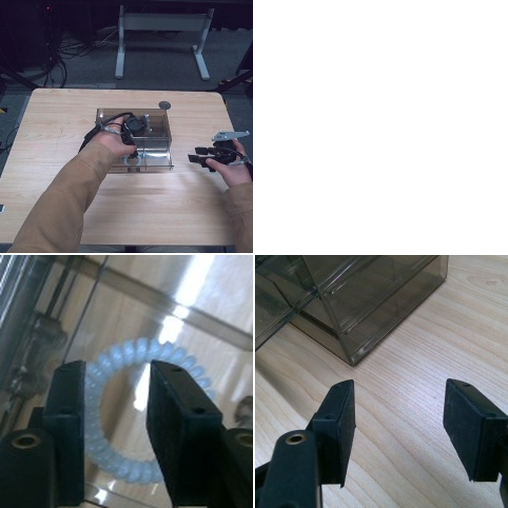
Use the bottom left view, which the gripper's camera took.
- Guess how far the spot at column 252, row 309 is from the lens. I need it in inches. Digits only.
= 8.1
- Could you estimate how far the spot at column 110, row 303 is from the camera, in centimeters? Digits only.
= 19.4
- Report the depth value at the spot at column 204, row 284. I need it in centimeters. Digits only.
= 20.2
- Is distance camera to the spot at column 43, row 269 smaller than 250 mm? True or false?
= True
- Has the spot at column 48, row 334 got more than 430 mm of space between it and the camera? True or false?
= False
